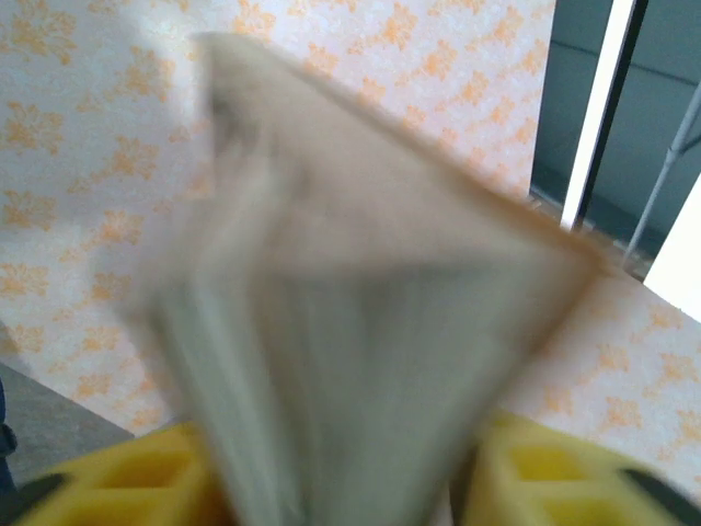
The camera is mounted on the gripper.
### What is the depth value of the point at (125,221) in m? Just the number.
0.53

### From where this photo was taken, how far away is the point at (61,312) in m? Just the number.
0.56

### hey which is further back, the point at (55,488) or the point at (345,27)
point at (345,27)

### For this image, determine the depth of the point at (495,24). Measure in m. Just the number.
0.63

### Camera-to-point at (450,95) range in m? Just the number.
0.67

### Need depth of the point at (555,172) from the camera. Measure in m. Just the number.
3.20

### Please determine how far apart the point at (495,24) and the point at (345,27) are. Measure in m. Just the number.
0.26

